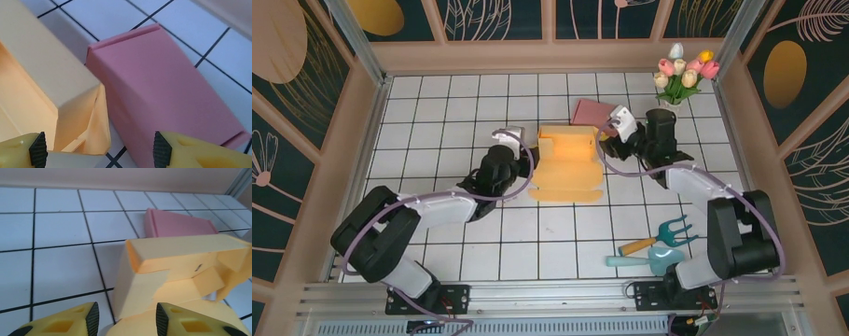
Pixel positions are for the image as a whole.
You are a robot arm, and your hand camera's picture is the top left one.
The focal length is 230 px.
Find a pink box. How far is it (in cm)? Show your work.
Pixel: (165, 92)
Opposite edges: (115, 128), (199, 73)
Span in the image = sqrt((199 - 115)**2 + (128 - 73)**2) = 100 px
Real span ~ 11.0 cm
Depth = focal length * real span / span in the image = 230 * 11.0 / 100 = 25.3 cm
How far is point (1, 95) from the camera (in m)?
0.24
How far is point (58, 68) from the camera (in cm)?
14.8
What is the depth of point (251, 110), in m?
0.29
